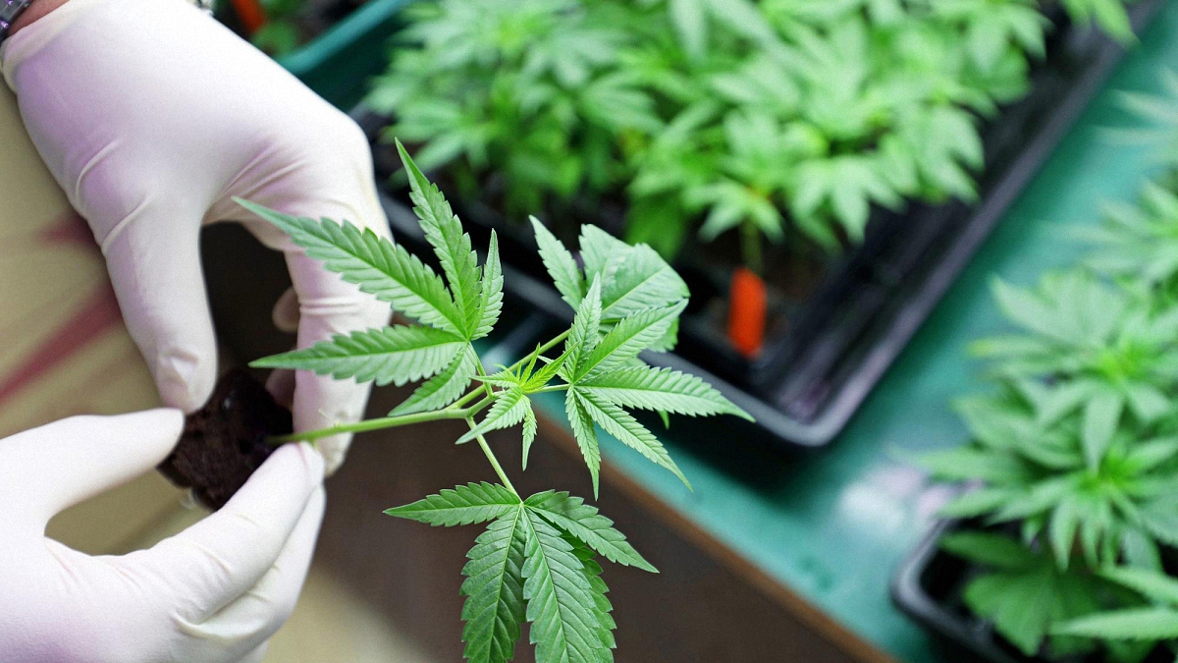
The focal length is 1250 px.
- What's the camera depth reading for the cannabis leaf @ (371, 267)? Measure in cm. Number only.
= 31.0
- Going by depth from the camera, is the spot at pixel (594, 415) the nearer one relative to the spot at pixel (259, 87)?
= yes
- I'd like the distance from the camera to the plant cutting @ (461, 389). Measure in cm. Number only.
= 32.1
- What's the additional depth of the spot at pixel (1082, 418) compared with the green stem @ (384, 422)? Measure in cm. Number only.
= 11.7
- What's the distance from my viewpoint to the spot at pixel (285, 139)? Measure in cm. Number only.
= 41.8
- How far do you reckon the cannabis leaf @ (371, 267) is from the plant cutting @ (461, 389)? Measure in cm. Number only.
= 3.9
